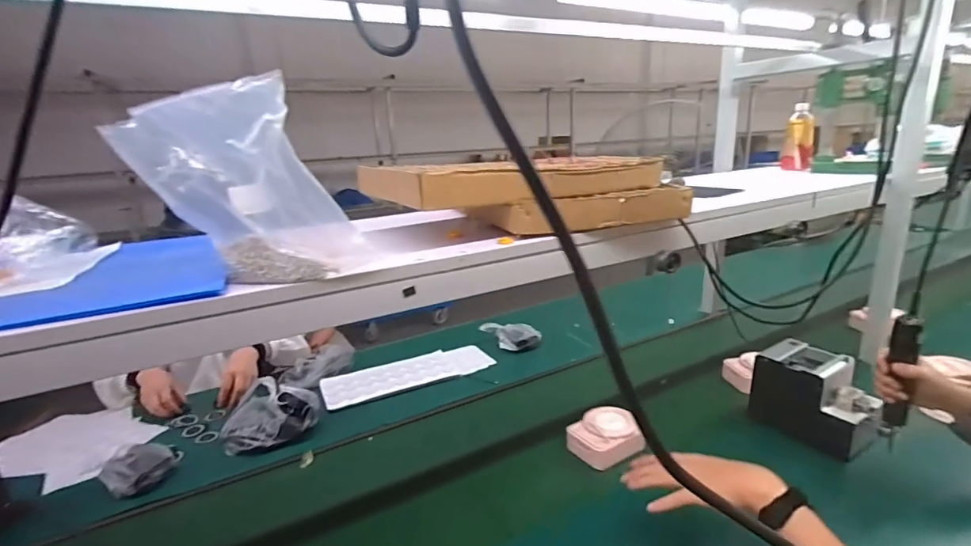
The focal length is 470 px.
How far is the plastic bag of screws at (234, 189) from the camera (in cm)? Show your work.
Edges: (193, 89), (292, 282)
Real span ≈ 22.2 cm
Span in the image = sqrt((292 - 193)^2 + (282 - 89)^2) = 217 px
Distance = focal length * real span / span in the image = 470 * 22.2 / 217 = 48.1 cm
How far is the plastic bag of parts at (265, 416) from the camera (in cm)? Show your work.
Edges: (219, 434), (321, 399)
Real span ≈ 23.2 cm
Span in the image = sqrt((321 - 219)^2 + (434 - 399)^2) = 108 px
Distance = focal length * real span / span in the image = 470 * 23.2 / 108 = 101.0 cm
